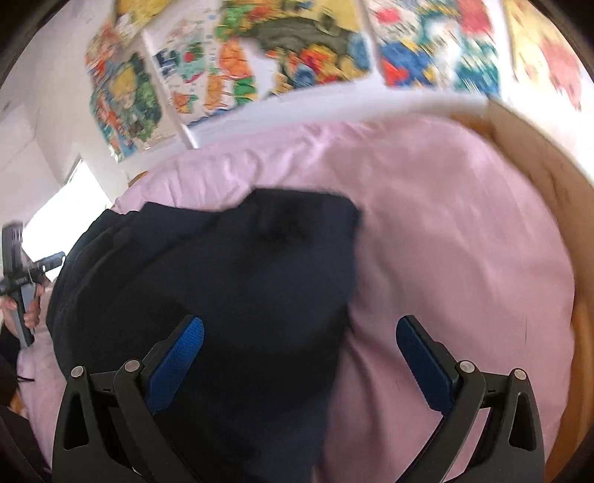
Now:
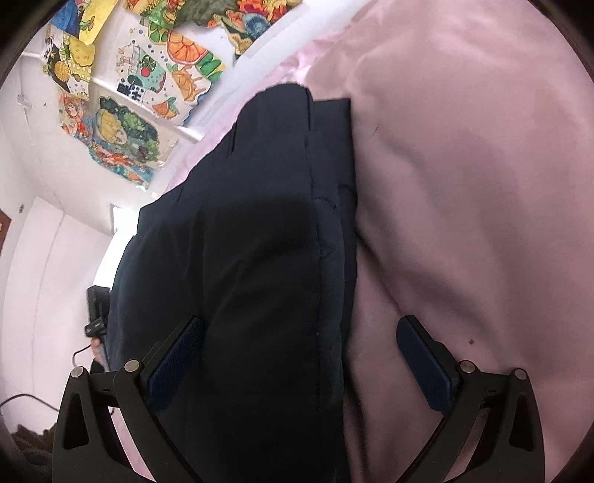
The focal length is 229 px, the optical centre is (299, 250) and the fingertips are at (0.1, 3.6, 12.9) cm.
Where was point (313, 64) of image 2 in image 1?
[333, 144]
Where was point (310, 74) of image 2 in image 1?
[327, 152]
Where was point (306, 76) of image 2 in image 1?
[322, 152]
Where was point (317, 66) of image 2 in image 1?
[337, 151]
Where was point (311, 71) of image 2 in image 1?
[329, 150]
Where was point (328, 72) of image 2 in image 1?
[348, 167]
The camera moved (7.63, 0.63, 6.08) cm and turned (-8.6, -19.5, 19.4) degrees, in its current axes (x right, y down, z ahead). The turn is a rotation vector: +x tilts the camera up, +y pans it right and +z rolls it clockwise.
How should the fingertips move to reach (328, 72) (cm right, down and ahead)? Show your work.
In image 1: (348, 167)
Lens distortion: noticeable, but triangulation still works here
Corrected for the turn = (348, 167) rotated by (8.6, 19.5, -19.4) degrees = (400, 83)
Shift in x = 400 - 328 = 72 px
Pixels from centre = 400 - 299 = 101 px
Depth = (focal length * move right - pixels from centre * move ahead) / shift = (229 * 7.63 - 101 * 6.08) / 72 = (1747.27 - 614.08) / 72 = 1133.19 / 72 = 15.7 cm
Right of the camera: about 2.6 cm
Down from the camera: about -15.9 cm
Offset = (right, down, depth) - fingertips = (2.6, -15.9, 15.7) - (0.1, 3.6, 12.9) = (2.5, -19.5, 2.8) cm
If I closed now, would that point be between the fingertips? no
